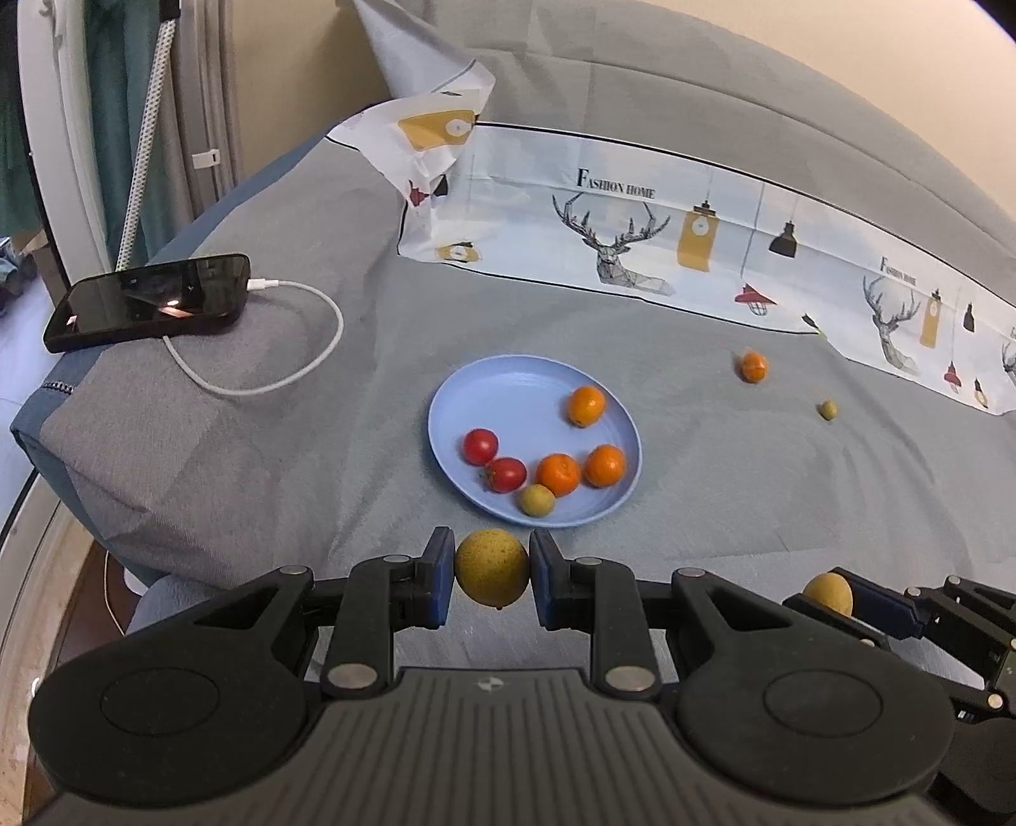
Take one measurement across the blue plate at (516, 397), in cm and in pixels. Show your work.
Physical size ≈ 19.6 cm
Opposite edges: (430, 407), (638, 476)
Size in the image = √((638 − 430)² + (476 − 407)²) = 219 px
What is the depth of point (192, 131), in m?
0.577
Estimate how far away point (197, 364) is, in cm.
24.5
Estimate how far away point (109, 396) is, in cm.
20.5
